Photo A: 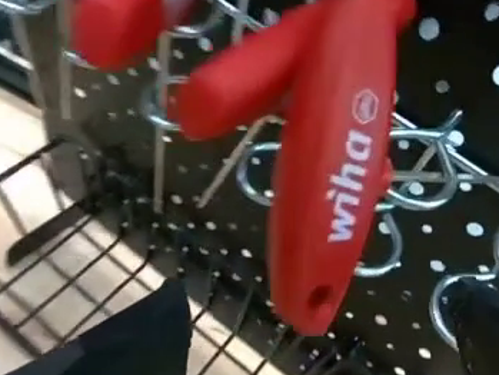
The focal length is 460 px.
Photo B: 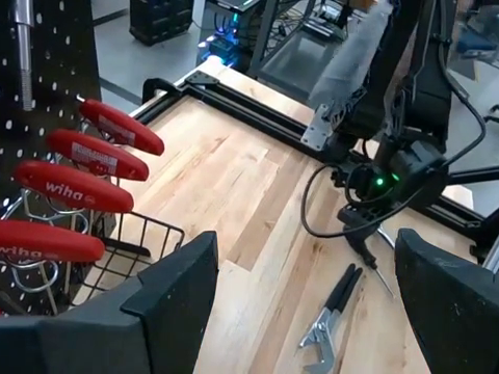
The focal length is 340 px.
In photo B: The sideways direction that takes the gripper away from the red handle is right.
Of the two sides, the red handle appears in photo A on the right.
